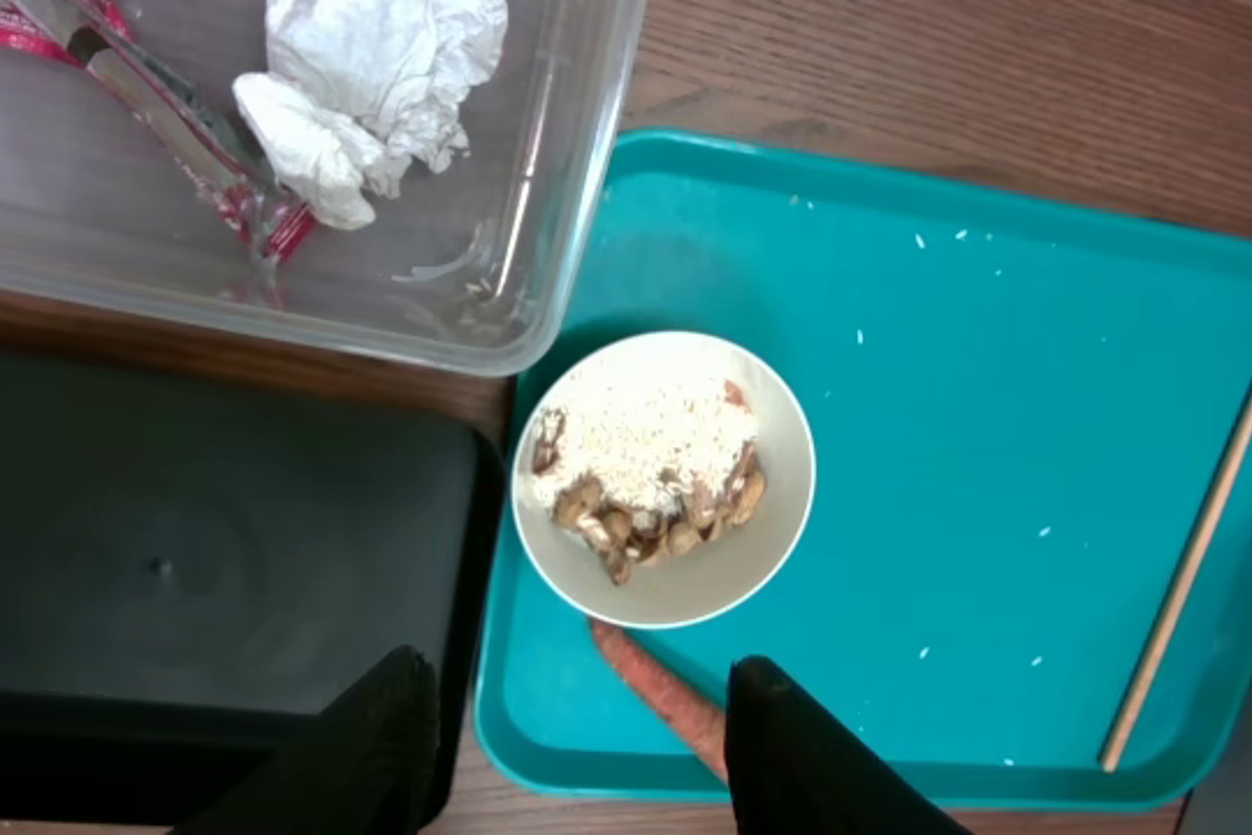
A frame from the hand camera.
For the slowest grab of the white tissue, should the gripper parked at the left or right edge of the picture be used? right
After turning this image 90 degrees to the left, is the white tissue in the top or bottom half? bottom
